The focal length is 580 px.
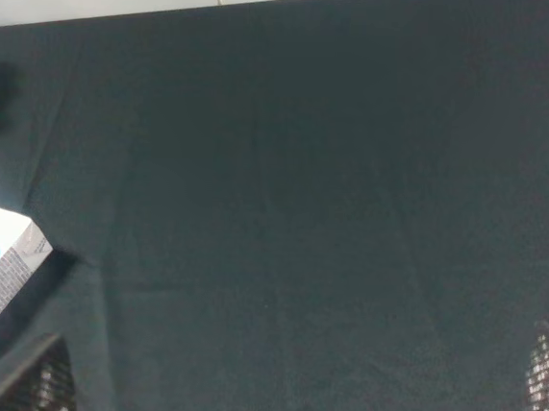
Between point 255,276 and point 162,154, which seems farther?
point 162,154

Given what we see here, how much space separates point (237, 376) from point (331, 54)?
342mm

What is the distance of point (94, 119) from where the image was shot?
0.556 meters

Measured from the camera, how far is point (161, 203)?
481 millimetres

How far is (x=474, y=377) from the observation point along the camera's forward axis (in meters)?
0.362

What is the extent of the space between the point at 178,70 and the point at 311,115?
6.09 inches

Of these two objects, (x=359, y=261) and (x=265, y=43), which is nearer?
(x=359, y=261)

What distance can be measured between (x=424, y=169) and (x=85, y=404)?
303mm

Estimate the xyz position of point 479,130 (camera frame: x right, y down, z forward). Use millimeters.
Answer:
(172, -63, 494)

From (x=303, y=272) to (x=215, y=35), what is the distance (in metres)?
0.317

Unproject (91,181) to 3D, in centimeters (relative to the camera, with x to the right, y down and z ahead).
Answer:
(-15.6, -2.1, 50.4)

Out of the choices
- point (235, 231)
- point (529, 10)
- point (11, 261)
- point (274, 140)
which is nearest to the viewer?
point (11, 261)

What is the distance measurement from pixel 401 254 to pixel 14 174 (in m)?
0.338

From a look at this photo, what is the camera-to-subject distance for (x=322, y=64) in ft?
1.883

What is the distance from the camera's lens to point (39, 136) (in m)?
0.547

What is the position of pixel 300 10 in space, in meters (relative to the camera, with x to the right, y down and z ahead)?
(0.028, -0.213, 0.639)

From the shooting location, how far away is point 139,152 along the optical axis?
521mm

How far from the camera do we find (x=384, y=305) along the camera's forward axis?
39.9cm

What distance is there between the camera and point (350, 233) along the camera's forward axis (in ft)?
1.445

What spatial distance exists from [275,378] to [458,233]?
171 mm

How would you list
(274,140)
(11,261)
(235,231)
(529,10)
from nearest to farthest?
(11,261) < (235,231) < (274,140) < (529,10)

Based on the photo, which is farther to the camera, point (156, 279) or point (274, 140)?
point (274, 140)

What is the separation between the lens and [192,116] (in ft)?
1.790
